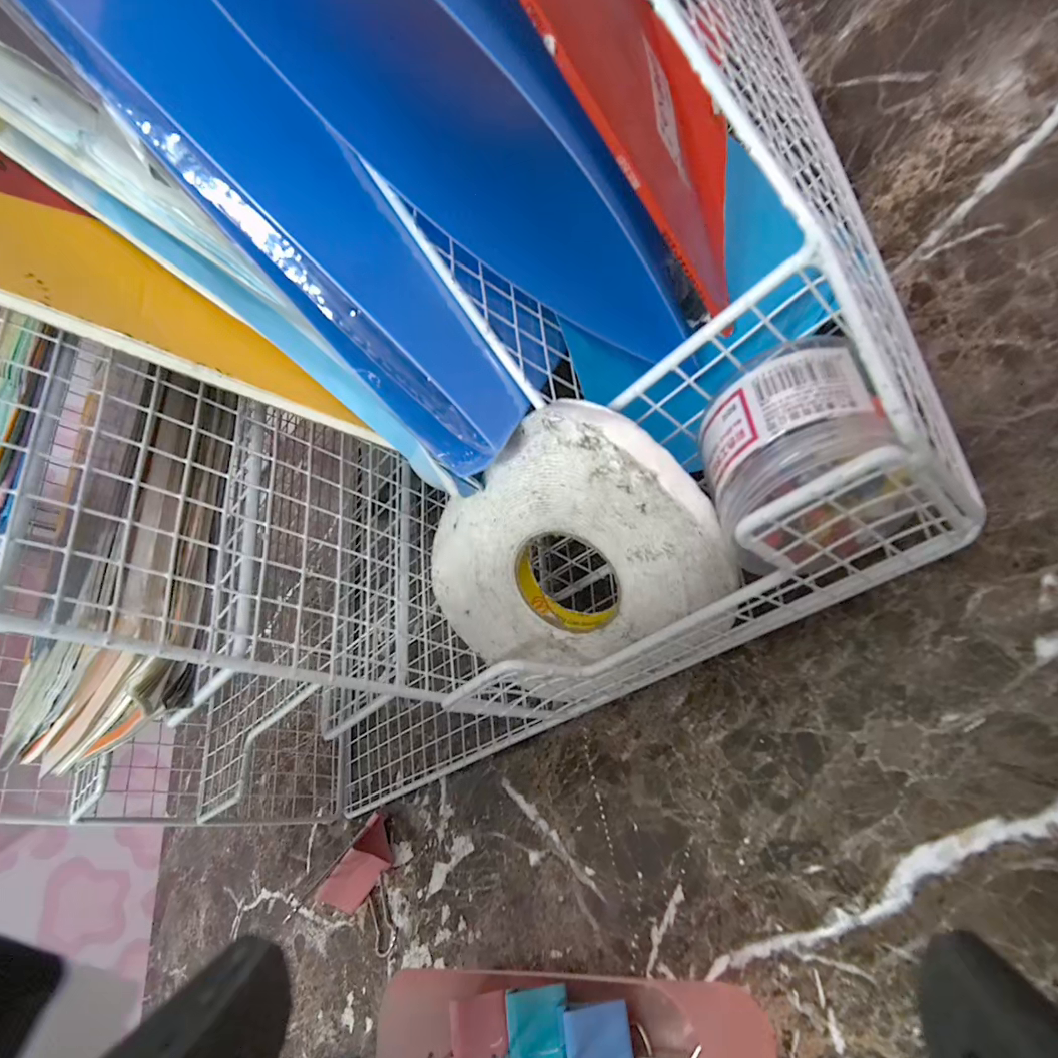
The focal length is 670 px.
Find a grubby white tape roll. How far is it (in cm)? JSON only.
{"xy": [632, 557], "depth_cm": 22.7}
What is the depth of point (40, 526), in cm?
18.1
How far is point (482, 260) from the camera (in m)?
0.225
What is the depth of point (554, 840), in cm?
30.4
